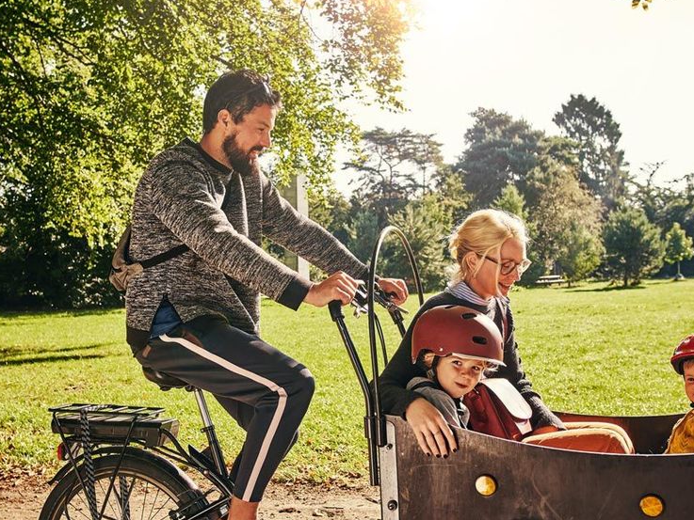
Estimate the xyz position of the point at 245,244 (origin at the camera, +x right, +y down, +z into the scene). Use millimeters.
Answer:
(-357, -53, 2980)

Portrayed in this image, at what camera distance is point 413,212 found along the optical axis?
38.0 m

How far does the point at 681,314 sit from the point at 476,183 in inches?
1824

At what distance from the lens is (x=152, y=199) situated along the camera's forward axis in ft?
10.1

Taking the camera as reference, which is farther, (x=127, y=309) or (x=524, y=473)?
(x=127, y=309)

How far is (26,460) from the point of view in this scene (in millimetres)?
7693

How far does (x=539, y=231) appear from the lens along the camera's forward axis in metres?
51.5

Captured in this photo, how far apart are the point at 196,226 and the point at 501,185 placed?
214ft

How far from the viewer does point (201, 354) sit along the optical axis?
3.10m

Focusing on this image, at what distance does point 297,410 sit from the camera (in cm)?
304

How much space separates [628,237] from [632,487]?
39.8 m

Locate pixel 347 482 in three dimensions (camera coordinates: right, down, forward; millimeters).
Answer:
(-1, 1743, 6666)

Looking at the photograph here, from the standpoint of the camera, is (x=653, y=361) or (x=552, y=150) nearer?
(x=653, y=361)

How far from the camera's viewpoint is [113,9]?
42.4ft

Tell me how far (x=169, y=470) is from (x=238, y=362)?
0.68 metres

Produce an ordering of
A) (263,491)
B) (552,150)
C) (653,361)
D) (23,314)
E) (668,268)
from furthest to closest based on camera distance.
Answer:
(552,150), (668,268), (23,314), (653,361), (263,491)

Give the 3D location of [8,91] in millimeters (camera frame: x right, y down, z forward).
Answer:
(-6363, -3172, 15865)

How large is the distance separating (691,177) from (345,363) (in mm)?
61809

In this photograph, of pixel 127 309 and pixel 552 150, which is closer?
pixel 127 309

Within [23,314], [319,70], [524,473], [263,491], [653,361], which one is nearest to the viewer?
[524,473]

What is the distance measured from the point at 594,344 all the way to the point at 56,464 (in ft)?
36.8

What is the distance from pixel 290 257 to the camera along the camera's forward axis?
37084 millimetres

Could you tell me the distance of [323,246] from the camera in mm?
3635
